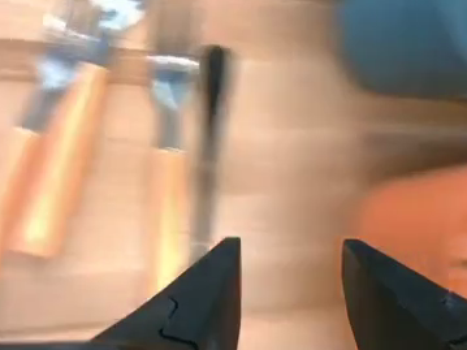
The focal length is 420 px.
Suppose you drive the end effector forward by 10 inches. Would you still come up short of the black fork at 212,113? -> no
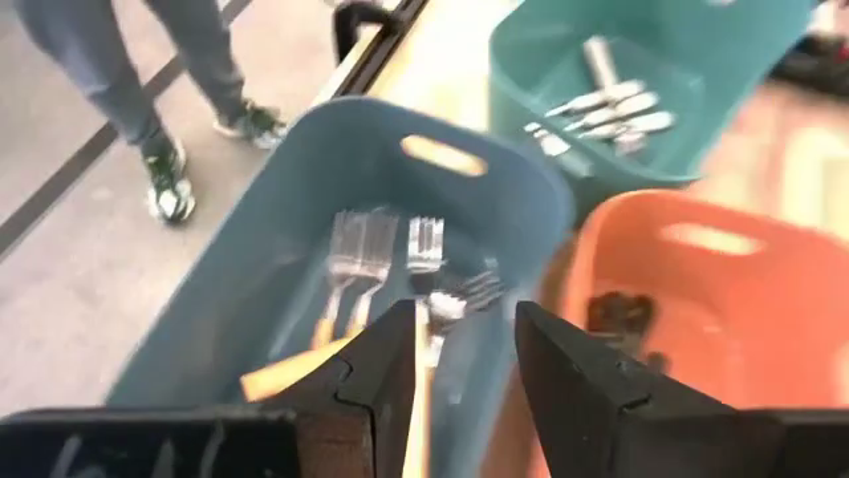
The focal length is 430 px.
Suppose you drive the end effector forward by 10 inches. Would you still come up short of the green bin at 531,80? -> yes
